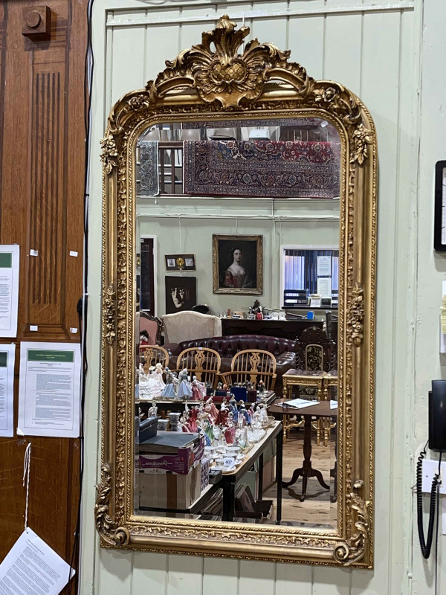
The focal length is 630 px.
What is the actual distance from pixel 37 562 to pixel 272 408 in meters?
0.97

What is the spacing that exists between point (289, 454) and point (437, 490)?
1.42ft

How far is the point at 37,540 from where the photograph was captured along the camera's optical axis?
2.15m

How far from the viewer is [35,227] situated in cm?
215

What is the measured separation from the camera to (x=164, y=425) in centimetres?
204

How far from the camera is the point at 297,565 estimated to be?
6.44 ft

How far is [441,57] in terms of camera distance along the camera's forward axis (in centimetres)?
181

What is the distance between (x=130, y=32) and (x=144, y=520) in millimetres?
1574

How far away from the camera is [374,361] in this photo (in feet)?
6.25

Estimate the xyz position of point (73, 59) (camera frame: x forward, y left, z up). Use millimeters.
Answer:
(2107, 498, 792)

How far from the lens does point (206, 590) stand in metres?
2.02

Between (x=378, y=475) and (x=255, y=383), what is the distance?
46cm

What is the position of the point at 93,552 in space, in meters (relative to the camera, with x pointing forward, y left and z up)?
(2.09, 0.43, -0.84)

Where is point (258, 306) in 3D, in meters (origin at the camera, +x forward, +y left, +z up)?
(1.96, -0.11, -0.03)

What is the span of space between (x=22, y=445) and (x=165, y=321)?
26.7 inches

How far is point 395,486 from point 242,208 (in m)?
0.96

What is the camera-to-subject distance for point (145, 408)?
2.05m

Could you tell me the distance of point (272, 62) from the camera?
6.24ft
